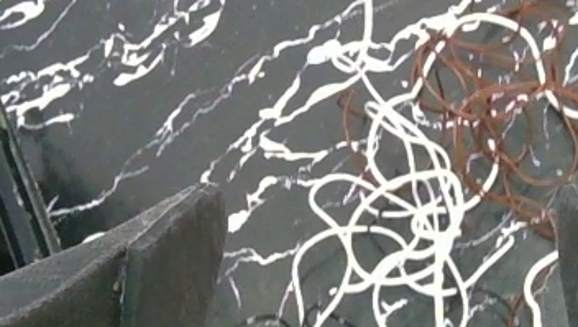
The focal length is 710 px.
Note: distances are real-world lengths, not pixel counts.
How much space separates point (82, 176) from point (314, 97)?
0.480 feet

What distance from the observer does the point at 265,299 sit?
366 millimetres

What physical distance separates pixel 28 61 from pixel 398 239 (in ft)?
0.983

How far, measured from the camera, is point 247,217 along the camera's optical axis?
0.392 metres

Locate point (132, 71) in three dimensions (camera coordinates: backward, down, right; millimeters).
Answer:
(-475, -59, -97)

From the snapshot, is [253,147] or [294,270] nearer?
[294,270]

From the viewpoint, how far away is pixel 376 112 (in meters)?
0.389

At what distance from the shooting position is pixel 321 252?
365 mm

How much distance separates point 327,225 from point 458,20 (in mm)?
138

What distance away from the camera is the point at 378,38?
410 mm

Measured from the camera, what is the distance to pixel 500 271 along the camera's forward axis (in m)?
0.324

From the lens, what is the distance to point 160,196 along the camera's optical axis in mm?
420

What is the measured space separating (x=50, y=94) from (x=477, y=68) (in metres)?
0.279

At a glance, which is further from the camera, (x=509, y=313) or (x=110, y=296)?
(x=509, y=313)

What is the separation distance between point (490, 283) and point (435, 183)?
0.059m

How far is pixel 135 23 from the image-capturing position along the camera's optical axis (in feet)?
1.618

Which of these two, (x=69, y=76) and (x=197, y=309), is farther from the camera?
(x=69, y=76)

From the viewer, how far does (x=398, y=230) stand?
0.354 meters

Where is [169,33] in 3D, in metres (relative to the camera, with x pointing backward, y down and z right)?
(-0.477, -0.084, -0.075)

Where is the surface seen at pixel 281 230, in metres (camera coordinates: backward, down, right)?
(-0.380, 0.035, -0.002)

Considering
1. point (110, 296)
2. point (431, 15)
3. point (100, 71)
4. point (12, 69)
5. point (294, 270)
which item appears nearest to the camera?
point (110, 296)

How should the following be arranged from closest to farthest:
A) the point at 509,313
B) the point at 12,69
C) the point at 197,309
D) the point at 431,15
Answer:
1. the point at 197,309
2. the point at 509,313
3. the point at 431,15
4. the point at 12,69

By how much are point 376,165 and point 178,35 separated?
0.571 feet
